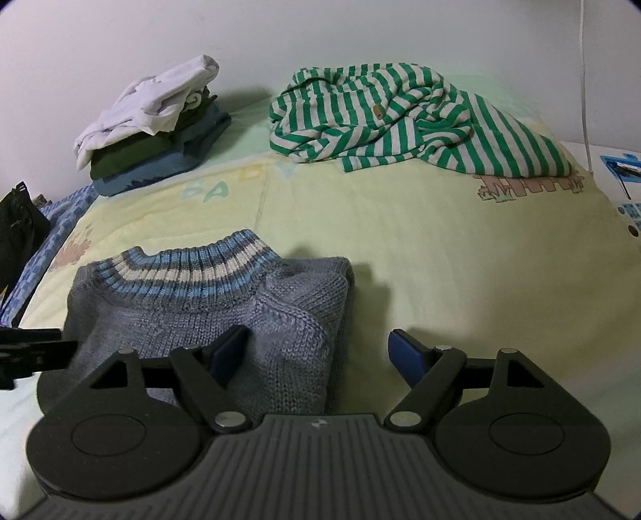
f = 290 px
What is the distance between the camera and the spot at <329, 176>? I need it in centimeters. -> approximately 29.6 centimeters
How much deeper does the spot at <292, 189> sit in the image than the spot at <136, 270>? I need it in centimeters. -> approximately 12.3 centimeters
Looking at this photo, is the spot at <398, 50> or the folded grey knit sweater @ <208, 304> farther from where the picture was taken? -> the spot at <398, 50>
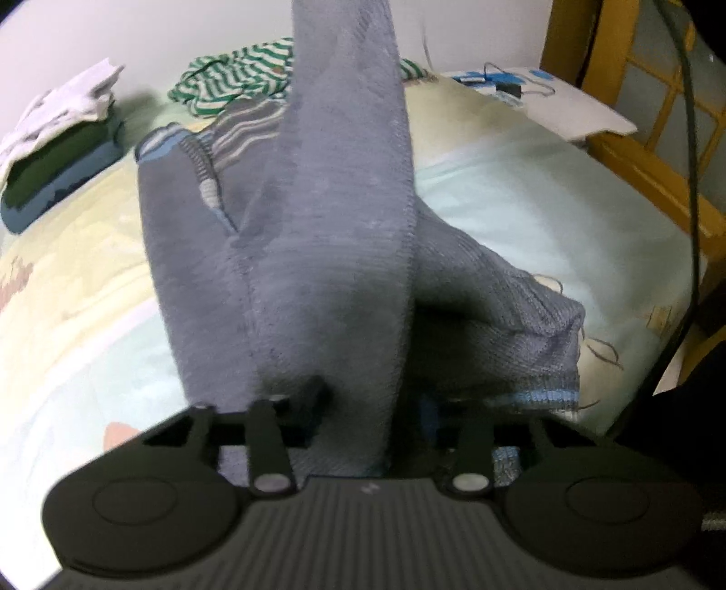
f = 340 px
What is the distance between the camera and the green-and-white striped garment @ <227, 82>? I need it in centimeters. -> approximately 41.3 centimeters
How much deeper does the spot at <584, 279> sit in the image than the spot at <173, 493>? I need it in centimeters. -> approximately 16.8 centimeters
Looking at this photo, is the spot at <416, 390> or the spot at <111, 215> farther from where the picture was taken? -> the spot at <111, 215>
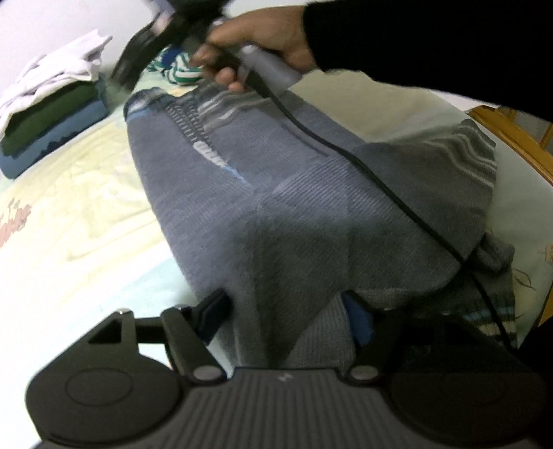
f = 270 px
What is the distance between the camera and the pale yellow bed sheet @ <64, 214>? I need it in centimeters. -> approximately 22.8 centimeters
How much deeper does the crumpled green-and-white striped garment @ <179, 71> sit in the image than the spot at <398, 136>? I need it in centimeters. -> approximately 10.0 centimeters
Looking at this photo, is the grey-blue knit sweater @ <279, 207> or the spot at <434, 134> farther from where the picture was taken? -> the spot at <434, 134>
